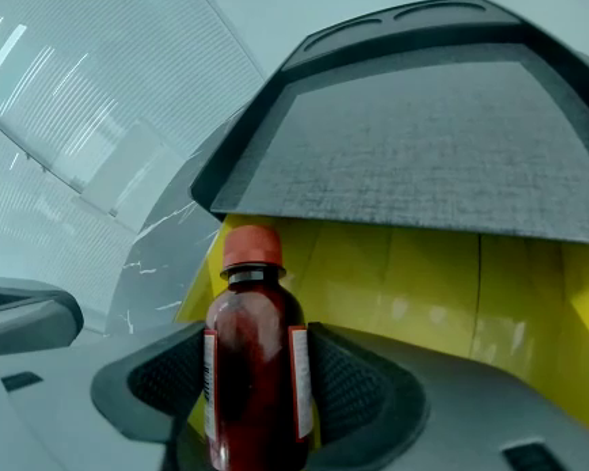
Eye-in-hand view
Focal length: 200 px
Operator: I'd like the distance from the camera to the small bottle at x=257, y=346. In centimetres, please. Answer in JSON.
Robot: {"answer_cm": 7.7}
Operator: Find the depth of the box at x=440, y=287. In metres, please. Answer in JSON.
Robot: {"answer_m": 0.094}
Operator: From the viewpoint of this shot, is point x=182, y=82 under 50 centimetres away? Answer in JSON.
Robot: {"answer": false}
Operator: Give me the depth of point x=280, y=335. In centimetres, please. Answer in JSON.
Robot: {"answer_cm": 8.1}
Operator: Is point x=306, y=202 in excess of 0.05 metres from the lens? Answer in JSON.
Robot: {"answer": true}
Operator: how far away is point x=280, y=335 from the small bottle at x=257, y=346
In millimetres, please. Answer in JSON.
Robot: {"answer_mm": 10}
